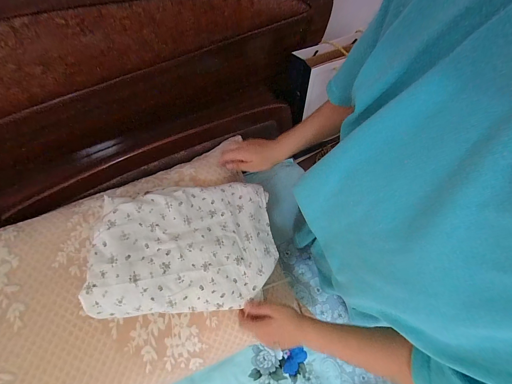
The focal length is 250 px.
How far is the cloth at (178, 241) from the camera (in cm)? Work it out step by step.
Opposite edges: (87, 259), (275, 244)
Physical span ~ 34.1 cm
Apparent span = sqrt((275 - 87)**2 + (259 - 244)**2) = 189 px
Distance from the camera = focal length * physical span / apparent span = 250 * 34.1 / 189 = 45.1 cm
